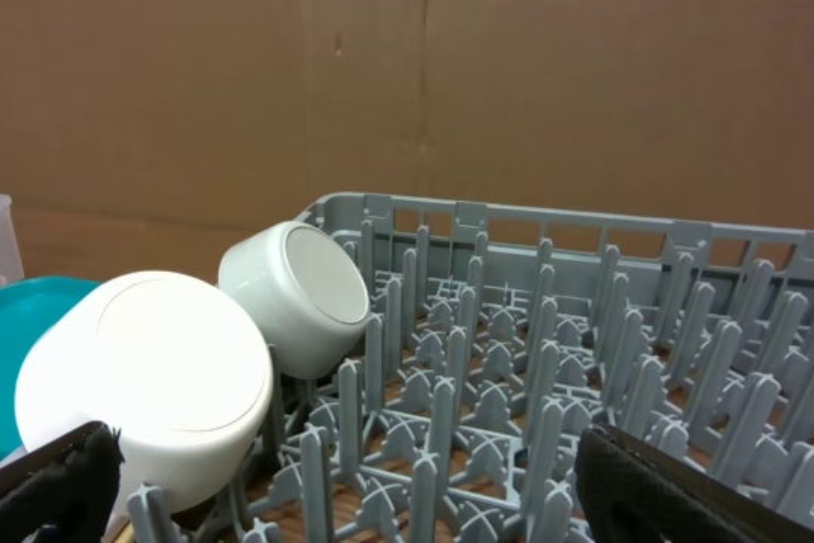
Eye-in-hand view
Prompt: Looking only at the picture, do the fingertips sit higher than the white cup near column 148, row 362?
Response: no

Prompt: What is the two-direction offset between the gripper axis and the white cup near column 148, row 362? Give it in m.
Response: left 0.088 / down 0.056

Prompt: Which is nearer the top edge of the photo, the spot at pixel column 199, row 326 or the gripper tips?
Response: the spot at pixel column 199, row 326

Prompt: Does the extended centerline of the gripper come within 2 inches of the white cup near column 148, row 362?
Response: no

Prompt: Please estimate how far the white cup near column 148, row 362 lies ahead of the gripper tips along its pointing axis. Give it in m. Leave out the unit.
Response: 0.106

